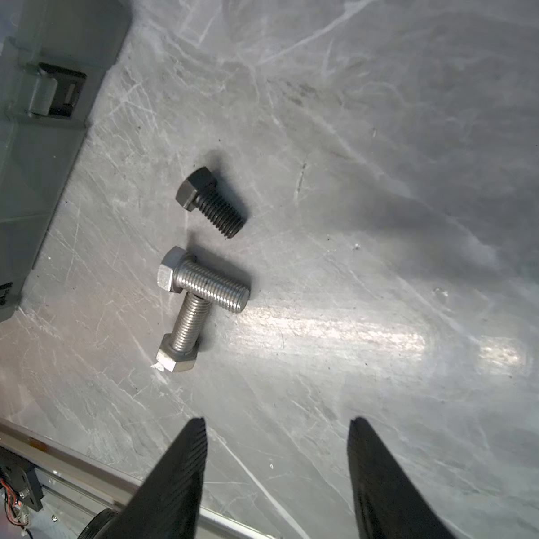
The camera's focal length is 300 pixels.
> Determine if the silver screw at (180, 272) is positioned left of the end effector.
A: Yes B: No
A: Yes
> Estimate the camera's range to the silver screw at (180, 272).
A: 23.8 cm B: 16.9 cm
B: 16.9 cm
